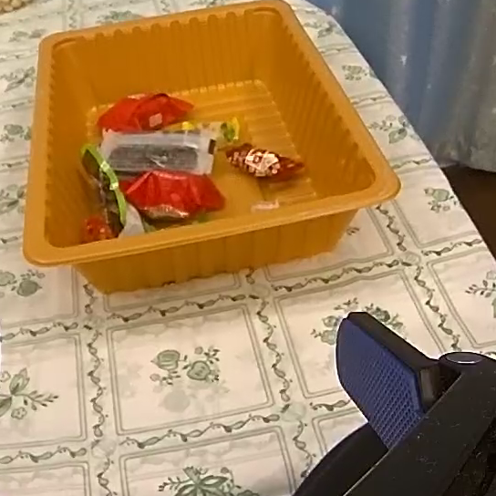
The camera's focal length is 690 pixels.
1. How wide is the ribbed orange plastic tray from the gripper's point of view? (Unit: cm) Number only.
21.5
2. At what distance from the camera does the ribbed orange plastic tray appear? (Unit: cm) Number only.
39.9
